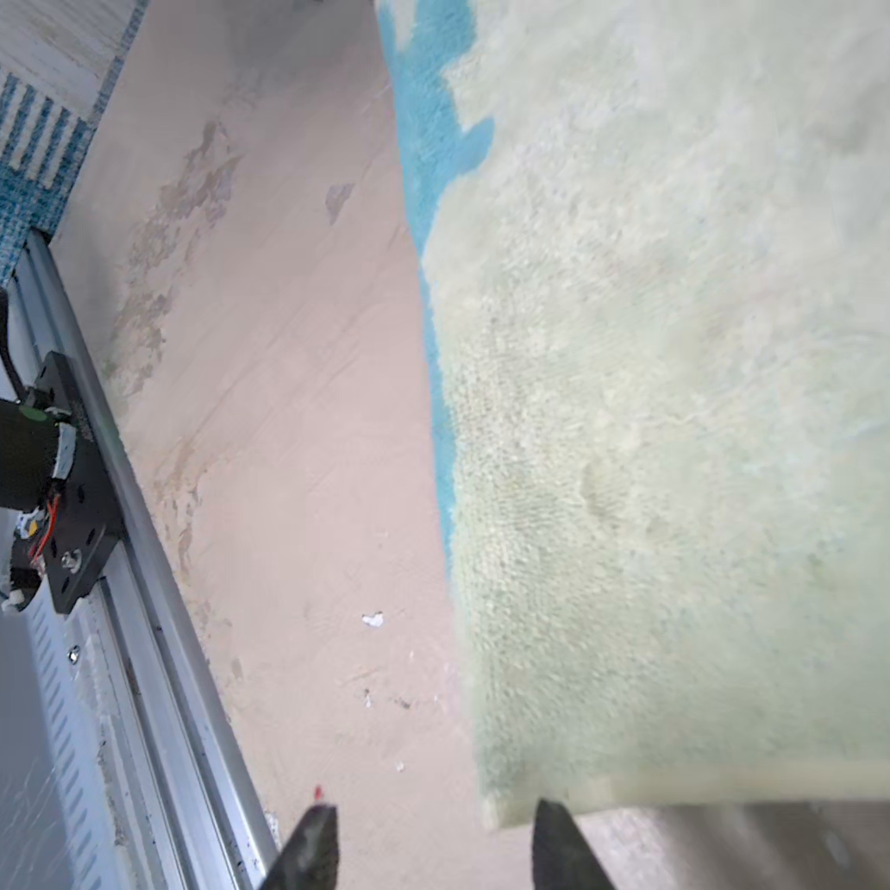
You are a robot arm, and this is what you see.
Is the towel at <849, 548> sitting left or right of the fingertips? right
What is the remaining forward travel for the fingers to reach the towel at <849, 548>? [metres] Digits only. 0.022
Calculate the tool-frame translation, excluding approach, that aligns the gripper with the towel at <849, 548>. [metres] right: 0.070, then up: 0.038
